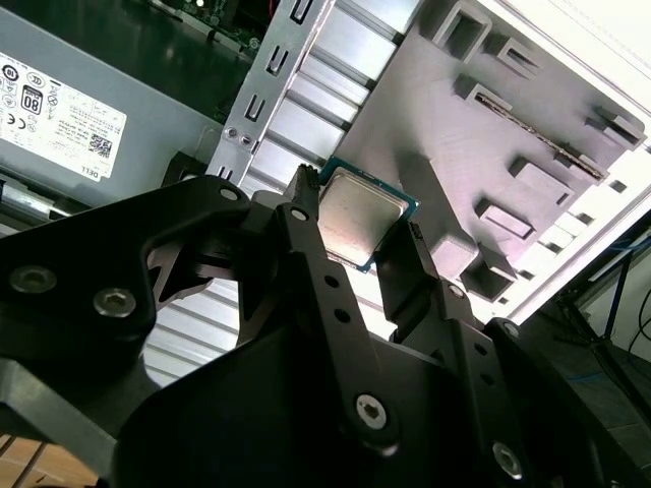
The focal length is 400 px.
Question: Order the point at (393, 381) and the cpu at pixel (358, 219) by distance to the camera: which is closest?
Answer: The closer one is the point at (393, 381).

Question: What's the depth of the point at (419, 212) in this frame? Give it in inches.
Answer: Somewhere near 11.3 in.

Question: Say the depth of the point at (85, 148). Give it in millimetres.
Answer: Close to 200 mm.

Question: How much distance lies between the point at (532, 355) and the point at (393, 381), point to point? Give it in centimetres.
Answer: About 5.0 cm.

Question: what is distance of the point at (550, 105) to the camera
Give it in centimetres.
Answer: I'd say 32.8 cm.

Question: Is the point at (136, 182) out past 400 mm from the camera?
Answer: No

